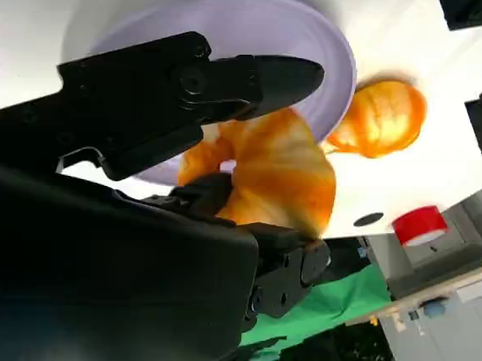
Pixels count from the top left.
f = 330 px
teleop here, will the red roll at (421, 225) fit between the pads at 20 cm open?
Yes.
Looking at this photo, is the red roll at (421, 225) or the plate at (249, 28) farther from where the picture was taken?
red roll
